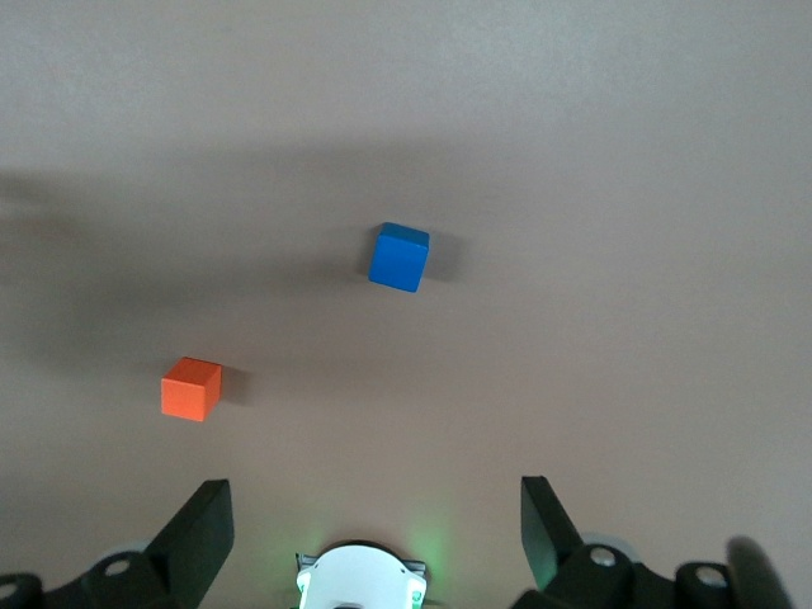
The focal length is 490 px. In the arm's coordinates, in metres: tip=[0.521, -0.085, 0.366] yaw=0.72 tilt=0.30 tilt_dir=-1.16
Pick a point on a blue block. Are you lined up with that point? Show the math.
Blue block: pixel (401, 248)
Spot straight below the gripper: (427, 224)
Gap right in the picture ~ -0.023 m
Gap up in the picture ~ -0.012 m
Picture right, in the arm's axes = (cos(yaw), sin(yaw)) = (cos(0.72), sin(0.72)) = (0.752, 0.659)
Picture up, in the arm's axes = (-sin(yaw), cos(yaw)) = (-0.659, 0.752)
Move = gap right * picture right + gap up * picture up = -0.023 * (0.752, 0.659) + (-0.012) * (-0.659, 0.752) = (-0.009, -0.024) m
Goal = tip + move = (0.521, -0.085) + (-0.009, -0.024) = (0.512, -0.109) m
Length of the move = sqrt((-0.009)**2 + (-0.024)**2) = 0.026 m
Lined up (within 0.02 m)? 0.026 >= 0.02, so no
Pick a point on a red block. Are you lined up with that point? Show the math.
Red block: pixel (193, 383)
Spot straight below the gripper: (427, 224)
Gap right in the picture ~ -0.259 m
Gap up in the picture ~ -0.171 m
Picture right, in the arm's axes = (cos(yaw), sin(yaw)) = (cos(0.72), sin(0.72)) = (0.752, 0.659)
Picture up, in the arm's axes = (-sin(yaw), cos(yaw)) = (-0.659, 0.752)
Move = gap right * picture right + gap up * picture up = -0.259 * (0.752, 0.659) + (-0.171) * (-0.659, 0.752) = (-0.082, -0.299) m
Goal = tip + move = (0.521, -0.085) + (-0.082, -0.299) = (0.439, -0.384) m
Length of the move = sqrt((-0.082)**2 + (-0.299)**2) = 0.310 m
Lined up (within 0.02 m)? 0.310 >= 0.02, so no
